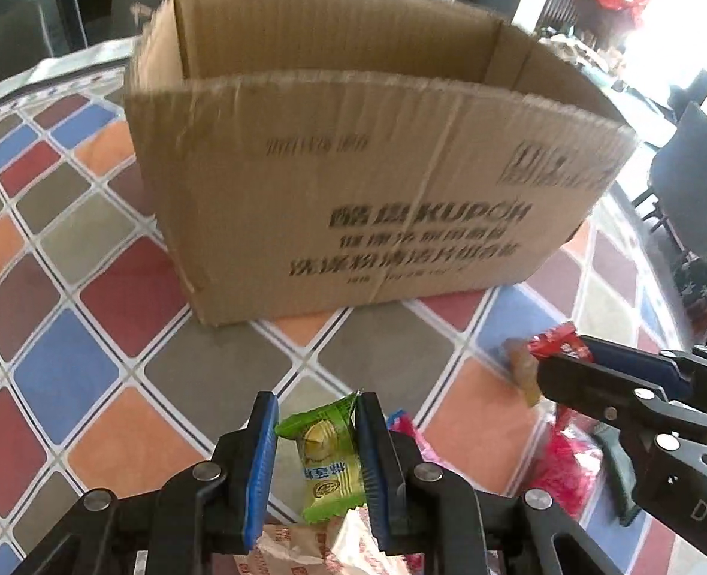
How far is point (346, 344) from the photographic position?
0.720 feet

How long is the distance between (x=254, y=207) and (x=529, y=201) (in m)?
0.13

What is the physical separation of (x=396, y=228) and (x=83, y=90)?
17.69 inches

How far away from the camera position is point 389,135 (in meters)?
0.11

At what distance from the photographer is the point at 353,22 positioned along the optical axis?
194 millimetres

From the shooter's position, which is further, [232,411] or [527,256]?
[527,256]

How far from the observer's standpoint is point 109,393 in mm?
176

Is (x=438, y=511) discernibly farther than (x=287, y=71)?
No

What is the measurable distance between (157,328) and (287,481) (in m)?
0.12

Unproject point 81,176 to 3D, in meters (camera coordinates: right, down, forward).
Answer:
(-0.237, -0.104, 0.251)

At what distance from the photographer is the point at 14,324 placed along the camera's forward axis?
17.8 centimetres

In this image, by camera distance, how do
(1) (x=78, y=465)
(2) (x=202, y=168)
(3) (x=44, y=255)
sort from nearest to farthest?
1. (2) (x=202, y=168)
2. (1) (x=78, y=465)
3. (3) (x=44, y=255)

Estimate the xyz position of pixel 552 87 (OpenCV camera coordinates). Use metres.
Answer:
(0.135, -0.134, 0.193)

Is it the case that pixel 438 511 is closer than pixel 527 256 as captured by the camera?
Yes

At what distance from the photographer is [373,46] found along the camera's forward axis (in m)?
0.21

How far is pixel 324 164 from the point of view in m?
0.12

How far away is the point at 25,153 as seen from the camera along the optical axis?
258 millimetres

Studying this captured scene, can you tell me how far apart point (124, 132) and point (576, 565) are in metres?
0.41

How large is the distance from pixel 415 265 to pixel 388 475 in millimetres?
130

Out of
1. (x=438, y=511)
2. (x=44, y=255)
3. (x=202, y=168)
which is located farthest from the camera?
(x=44, y=255)

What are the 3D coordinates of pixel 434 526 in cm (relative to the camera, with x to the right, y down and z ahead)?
(1.8, 4.8, 6.3)

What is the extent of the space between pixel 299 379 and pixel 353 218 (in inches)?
4.05

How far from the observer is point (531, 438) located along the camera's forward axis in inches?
8.25
